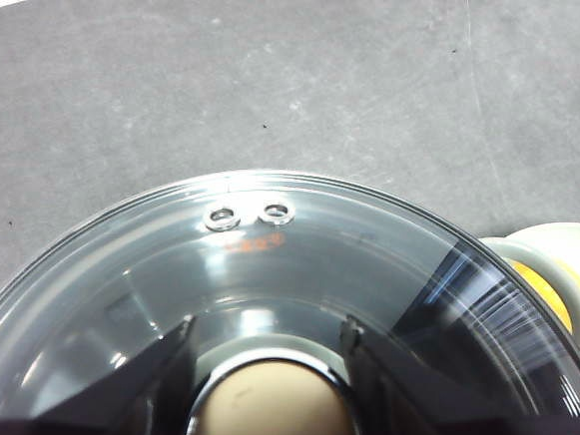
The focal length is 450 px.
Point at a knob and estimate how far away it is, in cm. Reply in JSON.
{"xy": [269, 424], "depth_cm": 9.6}
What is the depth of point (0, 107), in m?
0.421
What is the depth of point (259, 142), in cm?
40.8
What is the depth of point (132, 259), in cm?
16.1
